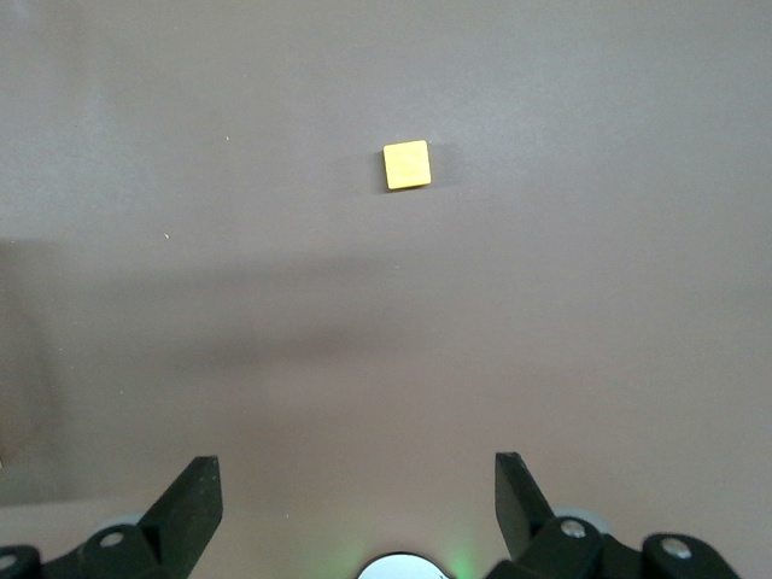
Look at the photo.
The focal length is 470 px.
what's the in-plane offset to the yellow block @ x=405, y=159 from the tool tip's line
Roughly is fine. -> Move 34 mm right and 168 mm up to align with the yellow block @ x=405, y=159.
How far ahead of the fingertips, along the gripper's axis, is the yellow block @ x=405, y=159? Roughly is fine. -> Roughly 407 mm ahead of the tips.
